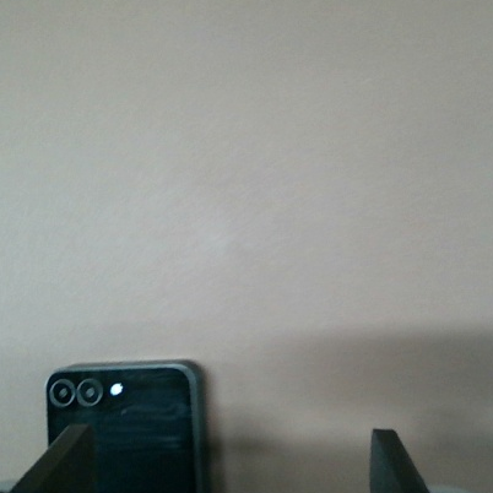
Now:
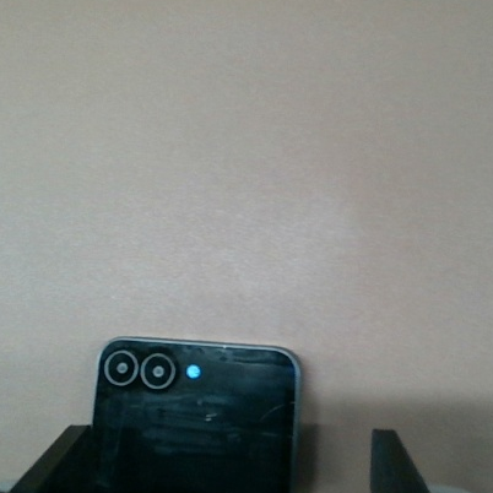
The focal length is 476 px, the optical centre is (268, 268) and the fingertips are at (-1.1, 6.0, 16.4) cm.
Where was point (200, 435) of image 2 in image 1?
[127, 436]
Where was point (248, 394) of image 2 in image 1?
[158, 401]
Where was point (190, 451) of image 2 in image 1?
[121, 449]
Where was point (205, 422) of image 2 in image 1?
[129, 426]
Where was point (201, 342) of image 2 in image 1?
[121, 365]
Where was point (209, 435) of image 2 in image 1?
[133, 435]
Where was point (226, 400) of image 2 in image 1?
[143, 407]
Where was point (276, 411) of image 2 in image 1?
[180, 412]
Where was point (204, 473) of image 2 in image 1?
[134, 465]
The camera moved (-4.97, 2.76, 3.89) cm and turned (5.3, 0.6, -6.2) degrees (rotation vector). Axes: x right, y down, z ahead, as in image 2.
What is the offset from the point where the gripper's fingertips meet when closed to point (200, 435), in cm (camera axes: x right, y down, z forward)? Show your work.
Same point in image 1: (127, 436)
Lens distortion: small
Without the rotation = (127, 436) rotated by (-5.3, -0.6, 6.2) degrees = (96, 470)
Parallax in x = 96 − 200 = -104 px
Pixels from centre = 96 − 268 = -172 px
Depth = (focal length × move right − pixels from centre × move ahead) ÷ parallax = (476 × (-4.97) − (-172) × 3.89) ÷ (-104) = (-2365.72 − (-669.08)) ÷ (-104) = -1696.64 ÷ (-104) = 16.3 cm
Right of the camera = (x − centre x) × depth ÷ focal length = (200 − 268) × 16.3 ÷ 476 = -2.3 cm
Down from the camera = (y − centre y) × depth ÷ focal length = (435 − 268) × 16.3 ÷ 476 = 5.7 cm
From the fingertips = (right, down, depth) − fingertips = (-2.3, 5.7, 16.3) − (-1.1, 6.0, 16.4) = (-1.2, -0.3, -0.1) cm
If I closed now, would that point be between the fingertips? yes
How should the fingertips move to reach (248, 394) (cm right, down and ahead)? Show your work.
Same point in image 1: (158, 401)
Lens distortion: small
Without the rotation = (158, 401) rotated by (-5.3, -0.6, 6.2) degrees = (133, 437)
Parallax in x = 133 − 248 = -115 px
Pixels from centre = 133 − 268 = -135 px
Depth = (focal length × move right − pixels from centre × move ahead) ÷ parallax = (476 × (-4.97) − (-135) × 3.89) ÷ (-115) = (-2365.72 − (-525.15)) ÷ (-115) = -1840.57 ÷ (-115) = 16.0 cm
Right of the camera = (x − centre x) × depth ÷ focal length = (248 − 268) × 16.0 ÷ 476 = -0.7 cm
Down from the camera = (y − centre y) × depth ÷ focal length = (394 − 268) × 16.0 ÷ 476 = 4.2 cm
From the fingertips = (right, down, depth) − fingertips = (-0.7, 4.2, 16.0) − (-1.1, 6.0, 16.4) = (0.4, -1.8, -0.4) cm
If I closed now, would that point be between the fingertips? maybe
